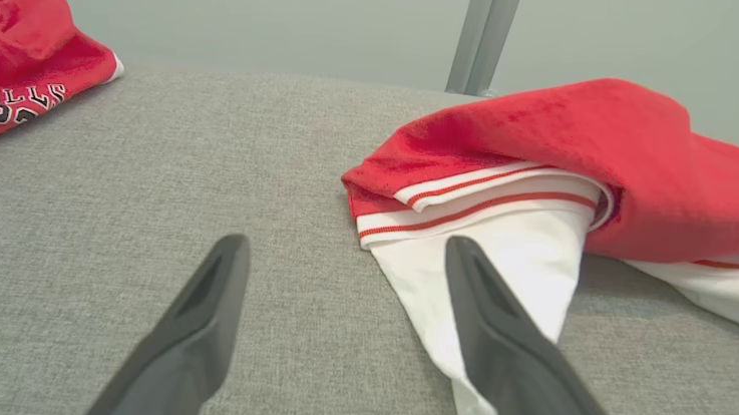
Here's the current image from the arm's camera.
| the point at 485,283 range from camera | 3.6 in |
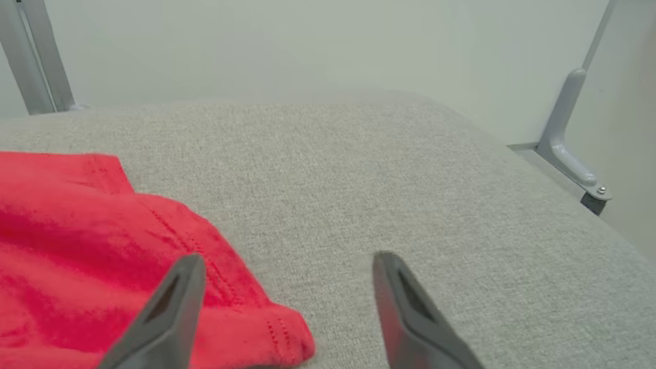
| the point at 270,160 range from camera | 11.6 in |
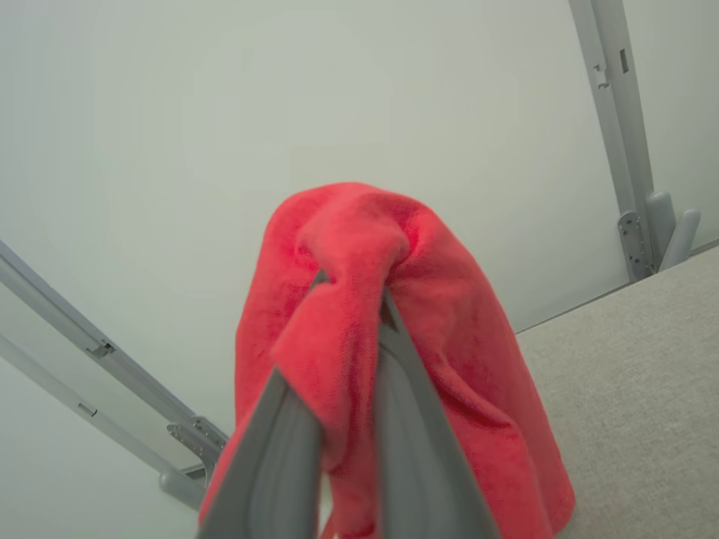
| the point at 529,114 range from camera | 21.4 in |
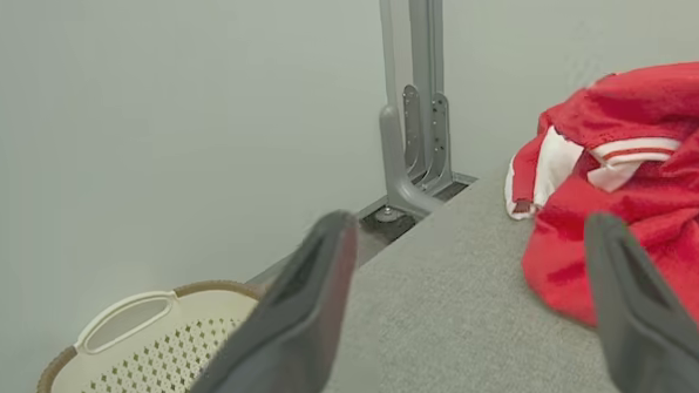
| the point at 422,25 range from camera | 39.4 in |
